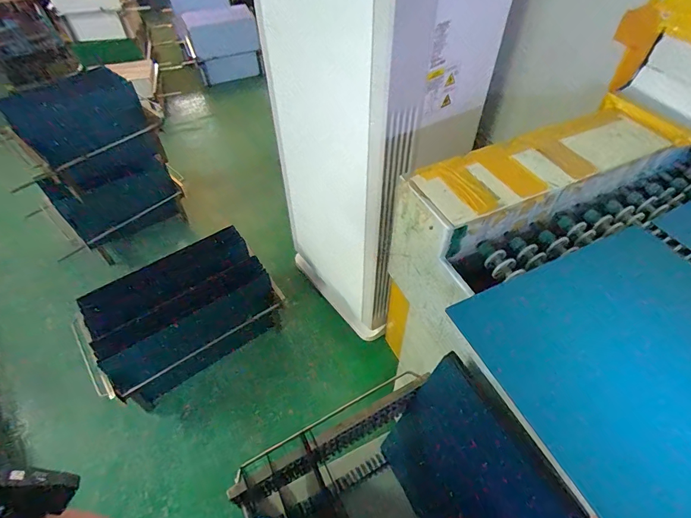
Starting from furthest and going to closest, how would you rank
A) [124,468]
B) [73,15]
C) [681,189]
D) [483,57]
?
[73,15]
[124,468]
[483,57]
[681,189]

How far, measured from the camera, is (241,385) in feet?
4.907

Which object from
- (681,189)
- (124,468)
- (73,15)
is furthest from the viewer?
(73,15)

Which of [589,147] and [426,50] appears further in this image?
[426,50]

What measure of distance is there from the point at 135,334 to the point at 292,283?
71.0 cm

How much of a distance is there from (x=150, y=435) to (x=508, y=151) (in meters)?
1.446

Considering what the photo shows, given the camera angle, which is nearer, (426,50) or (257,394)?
(426,50)

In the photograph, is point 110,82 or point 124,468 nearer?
point 124,468

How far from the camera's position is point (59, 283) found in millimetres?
1717

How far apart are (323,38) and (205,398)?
1278mm

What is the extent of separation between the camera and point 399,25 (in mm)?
754

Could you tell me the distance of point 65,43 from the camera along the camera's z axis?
210.9 cm

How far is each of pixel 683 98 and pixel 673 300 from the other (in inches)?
16.28

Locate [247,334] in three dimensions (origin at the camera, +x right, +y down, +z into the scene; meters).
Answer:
(-0.370, 0.285, 1.498)

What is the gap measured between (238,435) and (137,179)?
3.750 ft

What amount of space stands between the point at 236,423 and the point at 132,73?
2.039 metres

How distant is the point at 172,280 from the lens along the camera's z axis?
139.7 centimetres

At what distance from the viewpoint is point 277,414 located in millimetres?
1460

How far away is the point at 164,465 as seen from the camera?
1.341 m

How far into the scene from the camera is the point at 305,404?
1472 mm

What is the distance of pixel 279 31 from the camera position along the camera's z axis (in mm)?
1069

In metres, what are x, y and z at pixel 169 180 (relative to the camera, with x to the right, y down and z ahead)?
(-0.808, -0.362, 1.819)

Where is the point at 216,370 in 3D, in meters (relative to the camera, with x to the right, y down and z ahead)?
(-0.491, 0.423, 1.502)
